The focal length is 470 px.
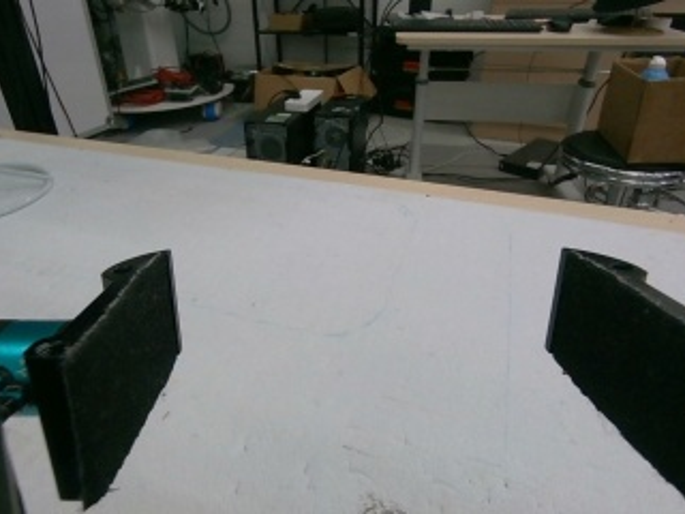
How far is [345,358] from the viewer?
0.246m

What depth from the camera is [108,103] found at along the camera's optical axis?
2550 mm

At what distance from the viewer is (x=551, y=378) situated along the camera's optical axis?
238 mm

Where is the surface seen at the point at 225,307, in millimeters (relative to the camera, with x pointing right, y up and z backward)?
(-71, -31, -279)

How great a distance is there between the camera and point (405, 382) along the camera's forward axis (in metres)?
0.234

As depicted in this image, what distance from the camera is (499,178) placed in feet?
6.758

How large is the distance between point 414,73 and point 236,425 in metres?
2.670

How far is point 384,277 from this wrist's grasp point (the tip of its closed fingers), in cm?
19.8

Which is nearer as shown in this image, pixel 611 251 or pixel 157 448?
pixel 157 448

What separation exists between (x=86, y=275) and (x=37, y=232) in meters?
0.089

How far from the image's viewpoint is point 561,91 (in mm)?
1742

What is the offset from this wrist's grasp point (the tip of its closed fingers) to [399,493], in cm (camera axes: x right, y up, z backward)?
(2.0, -8.7, -7.2)

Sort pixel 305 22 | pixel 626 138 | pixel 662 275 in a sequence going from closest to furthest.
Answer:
pixel 662 275 < pixel 626 138 < pixel 305 22

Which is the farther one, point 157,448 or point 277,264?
point 277,264

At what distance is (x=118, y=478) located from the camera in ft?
0.608

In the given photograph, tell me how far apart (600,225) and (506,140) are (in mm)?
2279

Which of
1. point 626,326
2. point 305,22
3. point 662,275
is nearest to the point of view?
point 626,326

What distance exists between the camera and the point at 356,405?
0.725 feet

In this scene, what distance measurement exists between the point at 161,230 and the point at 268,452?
22.3 centimetres

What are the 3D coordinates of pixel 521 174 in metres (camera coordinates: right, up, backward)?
(0.775, 0.359, -2.075)

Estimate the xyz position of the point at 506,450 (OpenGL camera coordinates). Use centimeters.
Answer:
(6.9, -8.3, -20.2)

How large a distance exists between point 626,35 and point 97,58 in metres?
2.397

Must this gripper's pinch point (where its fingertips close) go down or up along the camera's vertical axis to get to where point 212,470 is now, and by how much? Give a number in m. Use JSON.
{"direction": "down", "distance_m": 0.083}

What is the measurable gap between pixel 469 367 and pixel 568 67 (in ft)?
7.149

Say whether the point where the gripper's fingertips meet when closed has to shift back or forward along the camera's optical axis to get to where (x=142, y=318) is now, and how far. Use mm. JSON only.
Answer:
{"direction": "back", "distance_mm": 31}

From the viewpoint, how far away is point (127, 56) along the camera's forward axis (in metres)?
2.828

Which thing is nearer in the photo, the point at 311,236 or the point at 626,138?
the point at 311,236
